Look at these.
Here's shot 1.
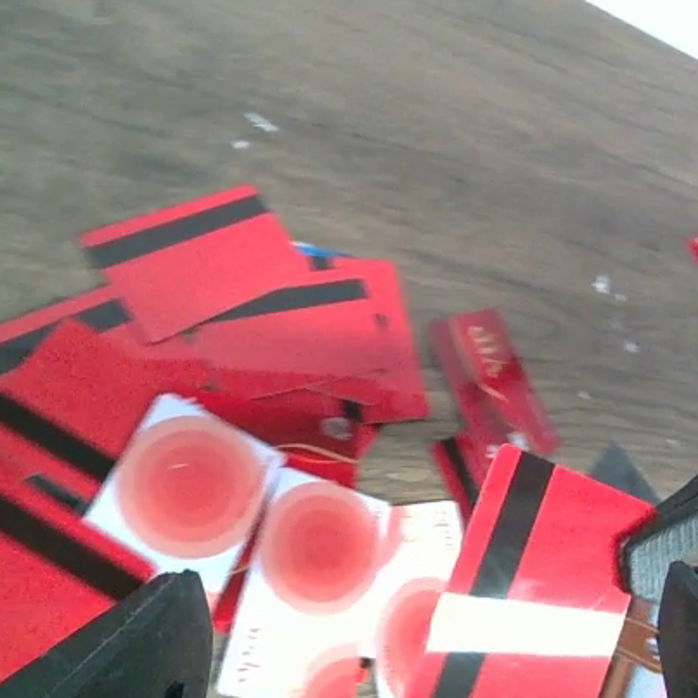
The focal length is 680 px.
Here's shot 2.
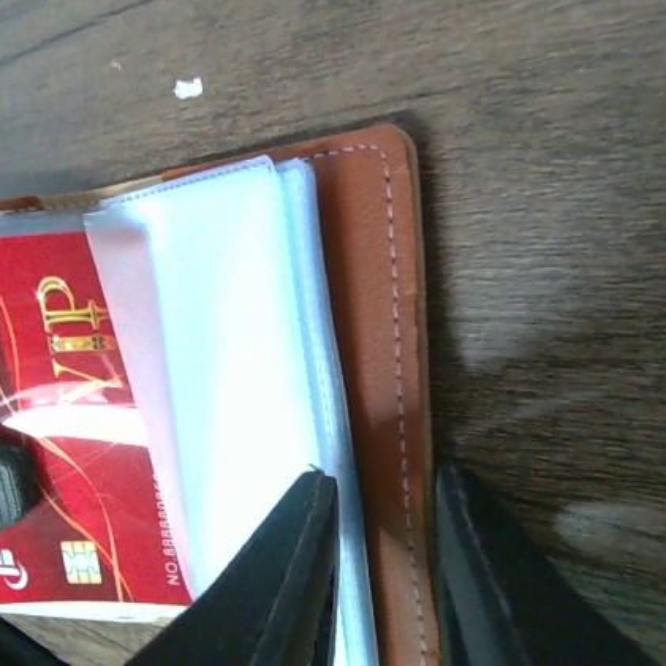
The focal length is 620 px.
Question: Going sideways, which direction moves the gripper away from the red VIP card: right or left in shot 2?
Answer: right

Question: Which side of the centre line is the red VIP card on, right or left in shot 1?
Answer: right

